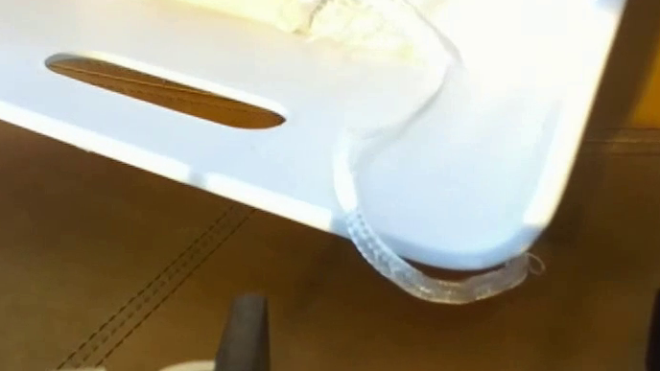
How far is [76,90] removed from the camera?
0.803 ft

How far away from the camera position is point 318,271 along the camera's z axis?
281 millimetres

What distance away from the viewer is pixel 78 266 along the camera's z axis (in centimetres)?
28.4

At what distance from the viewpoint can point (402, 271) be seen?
0.178m

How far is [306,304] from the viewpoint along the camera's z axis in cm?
26.6

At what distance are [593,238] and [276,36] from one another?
171mm

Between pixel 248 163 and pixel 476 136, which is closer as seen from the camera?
pixel 248 163

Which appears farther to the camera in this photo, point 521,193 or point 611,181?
point 611,181

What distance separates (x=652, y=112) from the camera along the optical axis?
0.947 feet

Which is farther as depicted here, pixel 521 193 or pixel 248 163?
pixel 248 163

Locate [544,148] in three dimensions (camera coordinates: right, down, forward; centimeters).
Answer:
(5.1, -0.9, 16.7)

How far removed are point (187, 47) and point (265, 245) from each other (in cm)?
9.2

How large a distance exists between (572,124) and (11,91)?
0.179 meters

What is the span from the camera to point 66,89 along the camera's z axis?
0.245 m

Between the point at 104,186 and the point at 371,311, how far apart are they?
0.146 m

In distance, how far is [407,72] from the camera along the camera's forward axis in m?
0.316

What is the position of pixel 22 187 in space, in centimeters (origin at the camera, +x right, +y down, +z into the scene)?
(-14.0, 0.1, 32.4)
